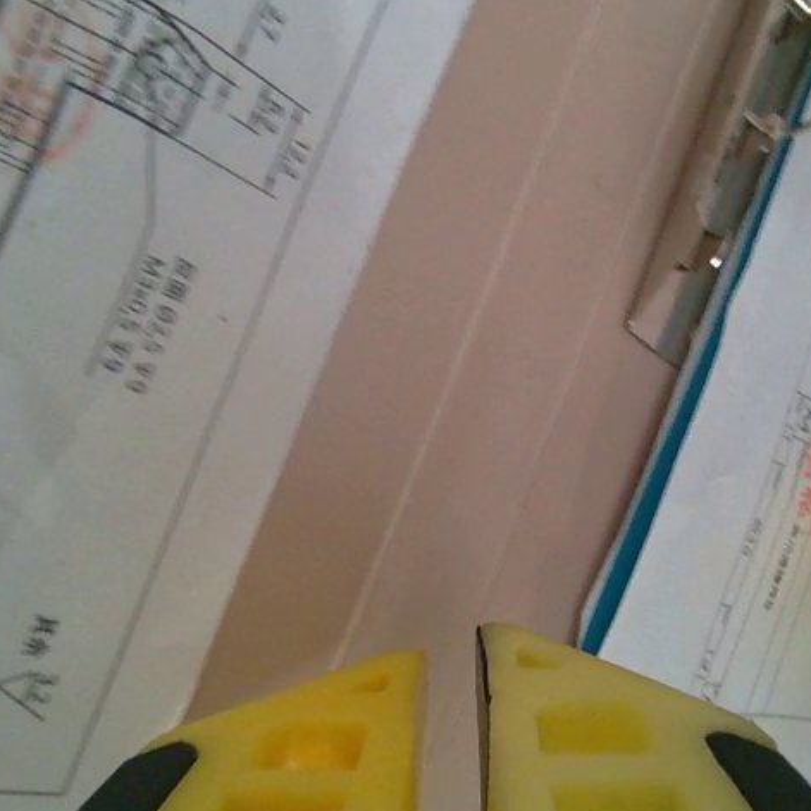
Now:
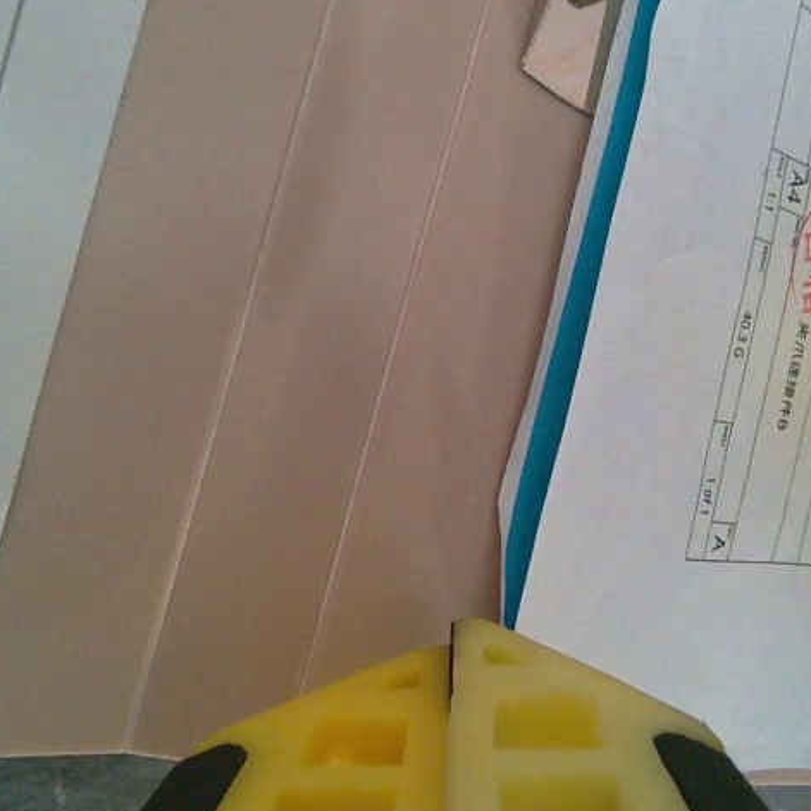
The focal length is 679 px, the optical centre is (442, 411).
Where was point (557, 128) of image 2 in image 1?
[648, 376]
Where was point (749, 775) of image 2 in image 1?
out of view
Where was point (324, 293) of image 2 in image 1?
[458, 517]
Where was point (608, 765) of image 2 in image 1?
on the gripper
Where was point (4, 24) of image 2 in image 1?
[254, 306]
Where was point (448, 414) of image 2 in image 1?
[533, 610]
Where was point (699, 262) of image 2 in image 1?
[731, 481]
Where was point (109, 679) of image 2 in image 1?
out of view
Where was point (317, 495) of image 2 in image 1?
[425, 681]
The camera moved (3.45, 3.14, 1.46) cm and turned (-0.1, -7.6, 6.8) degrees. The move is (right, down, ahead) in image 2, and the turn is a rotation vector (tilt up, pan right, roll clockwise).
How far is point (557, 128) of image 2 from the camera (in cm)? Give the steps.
Match in image 1: (648, 376)
Lens distortion: small
Without the rotation = (648, 376) rotated by (0.1, 7.6, -6.8) degrees = (745, 342)
Disparity in y = 342 − 128 = 214 px
Pixels from centre = 342 − 411 = -69 px
Depth = (focal length × move down − pixels from centre × move ahead) ÷ disparity = (679 × 3.14 − (-69) × 1.46) ÷ 214 = (2132.06 − (-100.74)) ÷ 214 = 2232.8 ÷ 214 = 10.4 cm
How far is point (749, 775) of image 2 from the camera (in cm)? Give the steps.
Match in image 1: out of view, so can't triangulate
Estimated depth ≈ 13.7 cm
